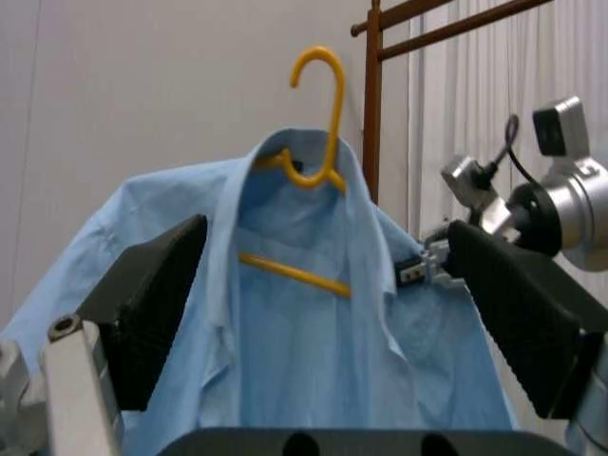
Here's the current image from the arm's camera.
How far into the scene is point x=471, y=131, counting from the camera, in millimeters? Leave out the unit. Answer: 1031
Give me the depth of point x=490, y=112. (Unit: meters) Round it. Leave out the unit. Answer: 1.01
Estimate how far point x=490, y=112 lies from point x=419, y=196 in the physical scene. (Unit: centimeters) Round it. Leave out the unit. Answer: 30
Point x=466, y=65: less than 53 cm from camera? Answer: No.
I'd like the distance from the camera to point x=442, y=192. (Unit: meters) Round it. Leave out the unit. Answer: 1.08
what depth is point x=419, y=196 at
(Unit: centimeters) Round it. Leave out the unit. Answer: 111
